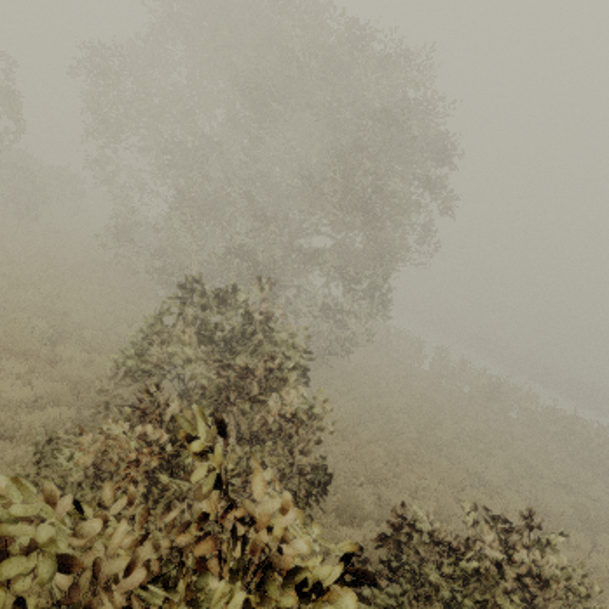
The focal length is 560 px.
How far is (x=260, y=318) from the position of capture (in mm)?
8902

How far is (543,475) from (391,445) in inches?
268

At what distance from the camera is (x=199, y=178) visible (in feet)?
67.0

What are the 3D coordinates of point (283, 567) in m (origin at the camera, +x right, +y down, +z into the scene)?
(-0.10, 1.43, 3.13)

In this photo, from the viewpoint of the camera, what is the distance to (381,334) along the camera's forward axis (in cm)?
3266

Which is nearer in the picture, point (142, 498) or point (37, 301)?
point (142, 498)

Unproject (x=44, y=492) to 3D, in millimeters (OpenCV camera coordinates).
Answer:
(-1174, 860, 2752)

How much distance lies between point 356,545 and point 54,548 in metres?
1.35

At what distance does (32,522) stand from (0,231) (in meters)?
19.4

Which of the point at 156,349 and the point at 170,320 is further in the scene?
the point at 170,320

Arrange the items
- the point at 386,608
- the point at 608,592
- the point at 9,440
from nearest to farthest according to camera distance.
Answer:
the point at 386,608
the point at 9,440
the point at 608,592

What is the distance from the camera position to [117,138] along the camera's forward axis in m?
25.1

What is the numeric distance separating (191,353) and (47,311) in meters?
7.82

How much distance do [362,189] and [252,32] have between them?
35.7ft

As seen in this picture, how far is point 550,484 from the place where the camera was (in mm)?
17359

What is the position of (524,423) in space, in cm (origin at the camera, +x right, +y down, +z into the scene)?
(1087, 581, 2656)

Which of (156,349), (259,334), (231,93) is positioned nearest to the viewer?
(156,349)

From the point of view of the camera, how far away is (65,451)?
6.12m

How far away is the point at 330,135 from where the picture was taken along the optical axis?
59.9 feet

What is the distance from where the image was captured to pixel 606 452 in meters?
22.5

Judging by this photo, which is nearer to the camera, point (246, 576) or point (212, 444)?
point (212, 444)

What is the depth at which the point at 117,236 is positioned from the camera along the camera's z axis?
23.2 metres

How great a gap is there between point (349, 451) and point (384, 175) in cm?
885
